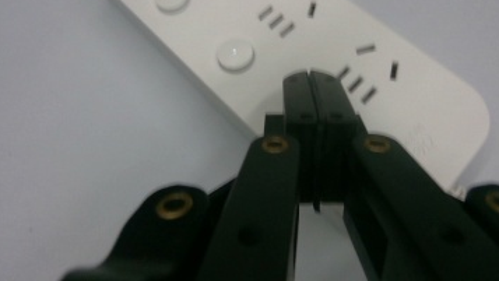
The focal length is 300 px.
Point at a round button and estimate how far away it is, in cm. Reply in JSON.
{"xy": [235, 53], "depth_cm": 12.1}
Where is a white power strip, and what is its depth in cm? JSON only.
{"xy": [253, 24], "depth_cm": 12.7}
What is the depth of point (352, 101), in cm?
11.2
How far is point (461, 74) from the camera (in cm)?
14.6
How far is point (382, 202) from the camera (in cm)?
6.2
